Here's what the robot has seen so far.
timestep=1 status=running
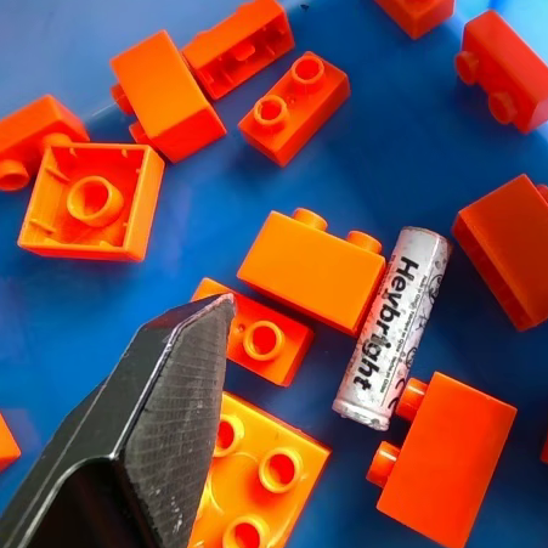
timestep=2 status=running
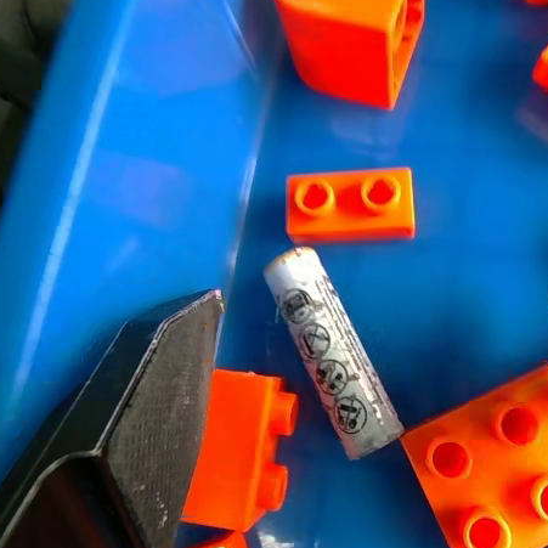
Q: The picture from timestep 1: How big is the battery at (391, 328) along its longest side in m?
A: 0.051
